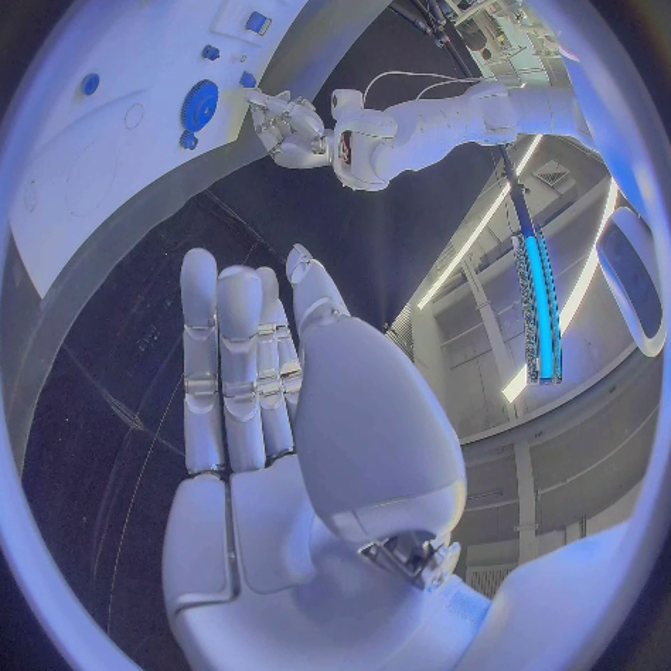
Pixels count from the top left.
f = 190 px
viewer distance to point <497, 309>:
2062 mm
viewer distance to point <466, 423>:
2089 mm
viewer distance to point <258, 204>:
908 mm
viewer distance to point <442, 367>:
2580 mm
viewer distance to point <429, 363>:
2337 mm
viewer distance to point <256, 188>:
862 mm
